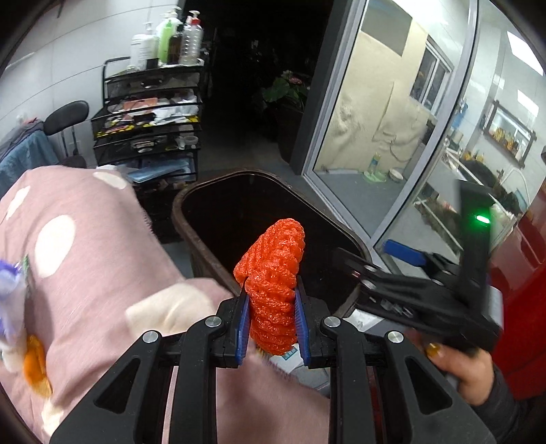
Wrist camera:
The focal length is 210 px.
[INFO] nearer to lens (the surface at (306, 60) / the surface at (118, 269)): surface at (118, 269)
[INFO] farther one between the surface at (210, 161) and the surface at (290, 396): surface at (210, 161)
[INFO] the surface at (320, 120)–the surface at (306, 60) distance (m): 1.4
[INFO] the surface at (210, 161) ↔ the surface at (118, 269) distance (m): 1.7
